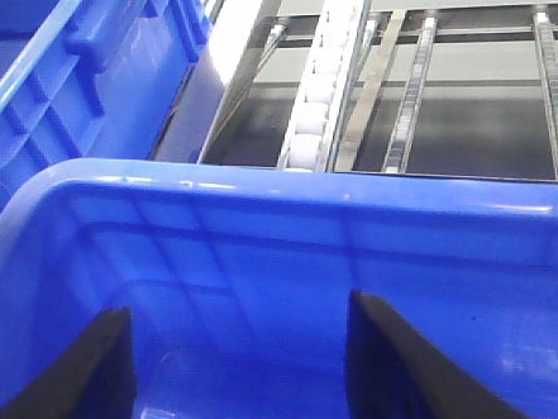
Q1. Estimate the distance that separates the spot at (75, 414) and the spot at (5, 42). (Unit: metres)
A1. 0.671 meters.

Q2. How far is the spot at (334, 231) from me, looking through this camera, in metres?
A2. 0.242 meters.

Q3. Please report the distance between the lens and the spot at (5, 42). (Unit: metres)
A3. 0.657 meters.

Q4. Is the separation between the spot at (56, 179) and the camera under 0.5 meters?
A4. Yep.

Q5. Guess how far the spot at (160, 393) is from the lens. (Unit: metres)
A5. 0.361 meters.

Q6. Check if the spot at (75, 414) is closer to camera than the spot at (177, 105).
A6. Yep.

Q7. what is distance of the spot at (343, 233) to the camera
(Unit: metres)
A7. 0.242 meters.

